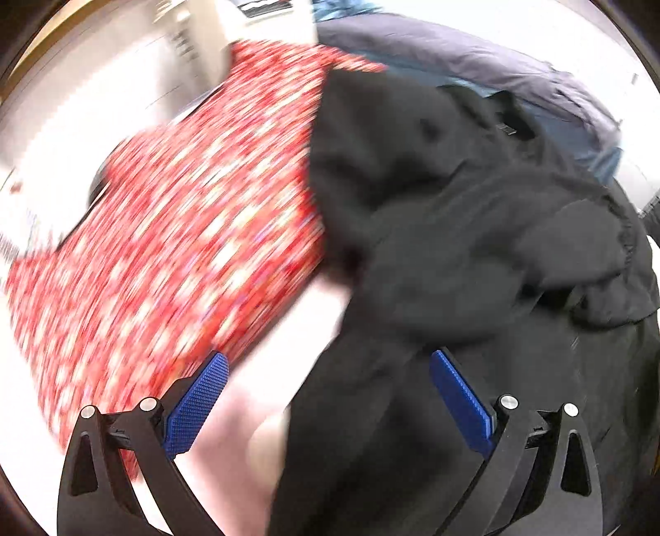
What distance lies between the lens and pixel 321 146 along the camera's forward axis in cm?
19.6

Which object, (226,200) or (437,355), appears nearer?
(437,355)

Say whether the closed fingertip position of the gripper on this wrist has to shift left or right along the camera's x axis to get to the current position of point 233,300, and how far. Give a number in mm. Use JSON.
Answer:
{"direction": "left", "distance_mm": 61}

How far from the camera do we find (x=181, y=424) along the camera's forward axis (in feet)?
0.205

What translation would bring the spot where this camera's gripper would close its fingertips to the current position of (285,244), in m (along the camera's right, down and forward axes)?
(-0.029, -0.056, 0.039)

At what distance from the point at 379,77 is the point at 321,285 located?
0.225 meters

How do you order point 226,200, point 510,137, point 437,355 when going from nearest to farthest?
1. point 437,355
2. point 226,200
3. point 510,137

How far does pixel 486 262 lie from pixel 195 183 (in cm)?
24.6

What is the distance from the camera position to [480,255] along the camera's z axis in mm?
180

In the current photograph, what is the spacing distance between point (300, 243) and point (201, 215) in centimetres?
7.8

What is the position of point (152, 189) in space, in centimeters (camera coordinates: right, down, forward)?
(-16.0, -7.8, 17.8)

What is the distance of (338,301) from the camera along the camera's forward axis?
0.654ft

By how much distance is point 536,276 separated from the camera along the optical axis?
0.516ft

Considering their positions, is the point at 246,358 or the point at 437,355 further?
the point at 246,358

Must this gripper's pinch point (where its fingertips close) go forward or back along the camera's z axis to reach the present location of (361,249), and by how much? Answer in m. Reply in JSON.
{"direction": "forward", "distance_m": 0.052}

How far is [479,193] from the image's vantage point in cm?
19.6

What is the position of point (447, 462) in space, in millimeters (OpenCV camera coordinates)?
(77, 122, 120)

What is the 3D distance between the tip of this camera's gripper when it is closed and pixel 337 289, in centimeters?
7.6

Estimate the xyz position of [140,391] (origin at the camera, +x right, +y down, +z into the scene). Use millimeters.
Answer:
(-122, 74, 117)

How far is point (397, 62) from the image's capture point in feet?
2.422

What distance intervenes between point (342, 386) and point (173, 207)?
18.6 cm

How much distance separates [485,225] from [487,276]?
0.047 m

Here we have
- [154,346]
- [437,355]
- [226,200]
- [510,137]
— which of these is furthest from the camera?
[510,137]

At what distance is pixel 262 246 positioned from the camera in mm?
165

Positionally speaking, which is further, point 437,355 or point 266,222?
point 266,222

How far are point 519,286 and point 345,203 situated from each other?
6.13 inches

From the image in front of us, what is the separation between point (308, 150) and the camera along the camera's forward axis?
0.647ft
